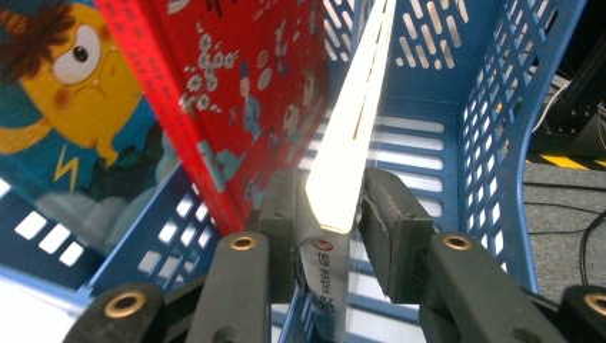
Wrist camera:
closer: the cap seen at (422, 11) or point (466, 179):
cap not found
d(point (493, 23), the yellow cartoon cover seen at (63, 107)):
0.285 metres
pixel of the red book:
(245, 93)
